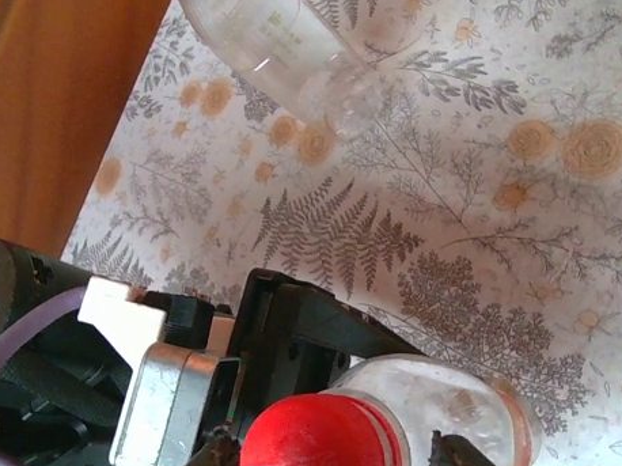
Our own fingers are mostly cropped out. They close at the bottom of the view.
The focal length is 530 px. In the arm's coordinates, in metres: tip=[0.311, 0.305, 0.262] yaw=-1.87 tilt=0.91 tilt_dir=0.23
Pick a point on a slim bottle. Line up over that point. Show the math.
Slim bottle: pixel (245, 10)
Spot straight below the gripper: (361, 460)
Error right in the picture ≈ -0.117 m
Error up in the picture ≈ 0.241 m
Picture right, in the arm's axes = (cos(yaw), sin(yaw)) = (cos(-1.87), sin(-1.87)) = (-0.295, -0.956)
Picture up, in the arm's axes = (-sin(yaw), cos(yaw)) = (0.956, -0.295)
Move = error right × picture right + error up × picture up = -0.117 × (-0.295, -0.956) + 0.241 × (0.956, -0.295) = (0.265, 0.041) m
Target = tip + move = (0.311, 0.305) + (0.265, 0.041) = (0.576, 0.346) m
Distance to move = √(0.265² + 0.041²) = 0.268 m
Already lined up (within 0.02 m)? 0.268 ≥ 0.02, so no
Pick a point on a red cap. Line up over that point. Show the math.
Red cap: pixel (319, 457)
Spot straight below the gripper: (361, 460)
Error right in the picture ≈ -0.006 m
Error up in the picture ≈ 0.000 m
Picture right, in the arm's axes = (cos(yaw), sin(yaw)) = (cos(-1.87), sin(-1.87)) = (-0.295, -0.956)
Picture up, in the arm's axes = (-sin(yaw), cos(yaw)) = (0.956, -0.295)
Move = error right × picture right + error up × picture up = -0.006 × (-0.295, -0.956) + 0.000 × (0.956, -0.295) = (0.002, 0.006) m
Target = tip + move = (0.311, 0.305) + (0.002, 0.006) = (0.313, 0.311) m
Distance to move = √(0.002² + 0.006²) = 0.006 m
Already lined up (within 0.02 m)? 0.006 < 0.02, so yes
